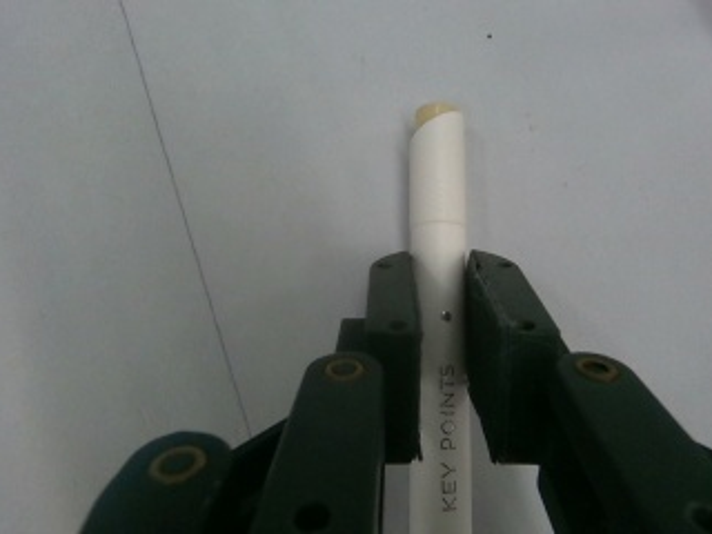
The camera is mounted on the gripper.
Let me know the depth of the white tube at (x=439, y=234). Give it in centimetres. 9.0 centimetres
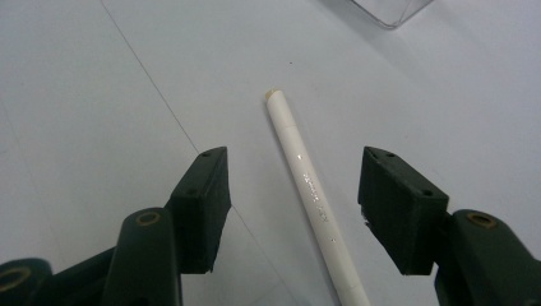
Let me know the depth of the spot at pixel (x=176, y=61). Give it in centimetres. 19.5 centimetres
